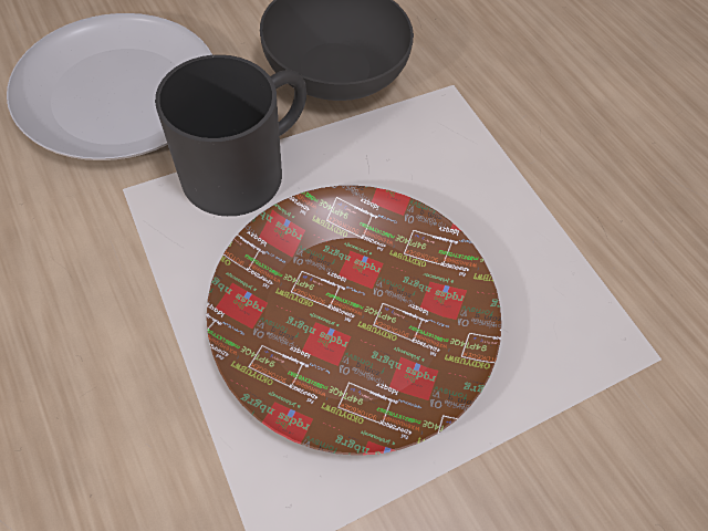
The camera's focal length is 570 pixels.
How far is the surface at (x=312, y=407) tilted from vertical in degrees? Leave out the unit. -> 69
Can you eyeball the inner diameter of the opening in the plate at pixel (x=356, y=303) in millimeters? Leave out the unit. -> 201
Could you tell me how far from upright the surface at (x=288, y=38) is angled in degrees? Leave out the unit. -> 53
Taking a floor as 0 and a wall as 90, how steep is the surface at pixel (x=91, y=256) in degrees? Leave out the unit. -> 0
